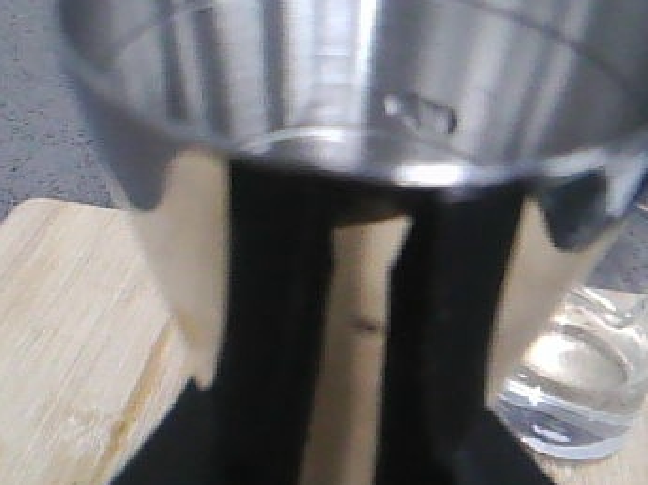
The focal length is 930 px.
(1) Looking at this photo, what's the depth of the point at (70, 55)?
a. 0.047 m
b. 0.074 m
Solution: b
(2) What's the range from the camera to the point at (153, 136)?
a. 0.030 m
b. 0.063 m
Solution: b
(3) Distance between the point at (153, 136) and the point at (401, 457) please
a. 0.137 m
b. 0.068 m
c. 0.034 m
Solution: c
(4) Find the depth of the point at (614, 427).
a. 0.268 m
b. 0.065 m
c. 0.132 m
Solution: a
